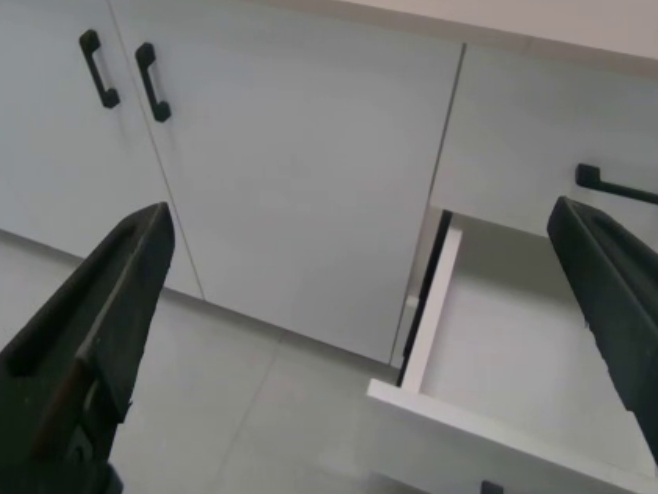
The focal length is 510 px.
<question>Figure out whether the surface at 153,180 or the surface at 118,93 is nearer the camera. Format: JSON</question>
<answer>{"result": "surface at 118,93"}</answer>
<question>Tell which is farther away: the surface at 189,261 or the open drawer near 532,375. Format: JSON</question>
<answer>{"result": "surface at 189,261"}</answer>
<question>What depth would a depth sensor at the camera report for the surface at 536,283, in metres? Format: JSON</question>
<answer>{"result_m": 0.747}</answer>
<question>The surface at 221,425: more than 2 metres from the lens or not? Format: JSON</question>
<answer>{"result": false}</answer>
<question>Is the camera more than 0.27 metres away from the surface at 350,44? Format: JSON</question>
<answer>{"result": true}</answer>
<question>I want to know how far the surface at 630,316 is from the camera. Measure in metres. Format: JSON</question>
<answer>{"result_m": 0.095}</answer>
